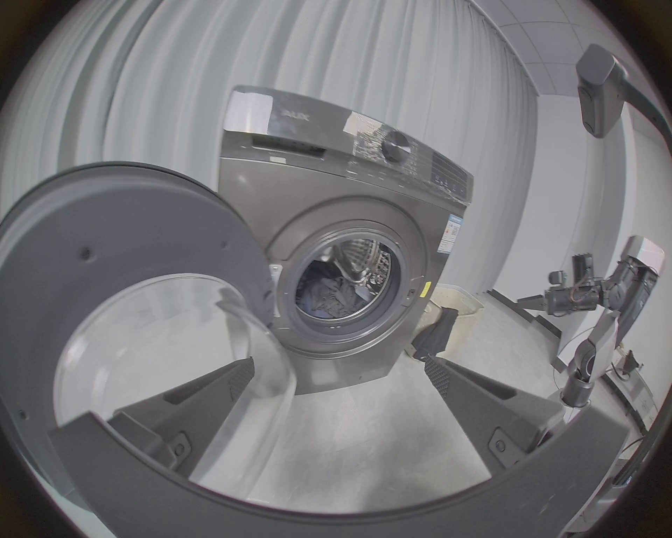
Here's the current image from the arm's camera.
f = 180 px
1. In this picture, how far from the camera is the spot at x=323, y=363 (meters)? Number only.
0.52
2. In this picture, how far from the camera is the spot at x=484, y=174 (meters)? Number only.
1.07
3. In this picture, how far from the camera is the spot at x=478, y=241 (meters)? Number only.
1.41
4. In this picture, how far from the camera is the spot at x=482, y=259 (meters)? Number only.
1.59
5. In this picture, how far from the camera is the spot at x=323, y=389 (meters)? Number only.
0.61
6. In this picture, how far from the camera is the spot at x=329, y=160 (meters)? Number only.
0.28
